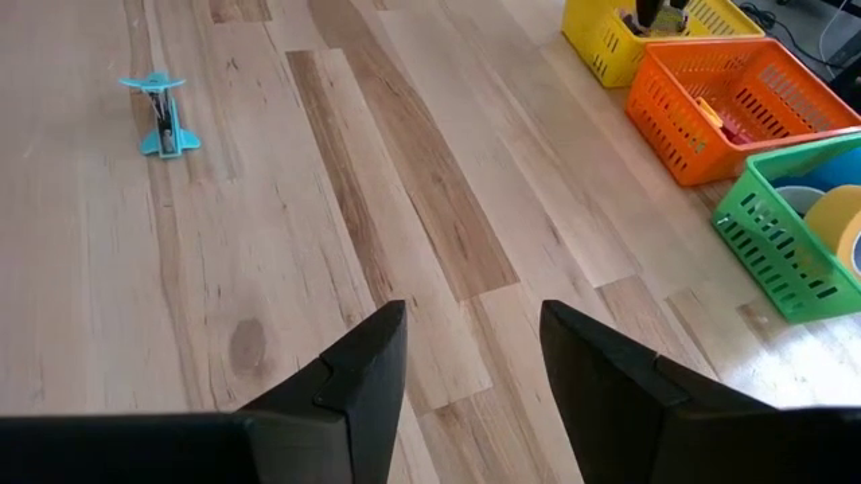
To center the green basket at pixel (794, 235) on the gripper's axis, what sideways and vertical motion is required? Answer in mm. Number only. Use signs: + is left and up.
[-205, -33]

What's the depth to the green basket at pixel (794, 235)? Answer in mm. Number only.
262

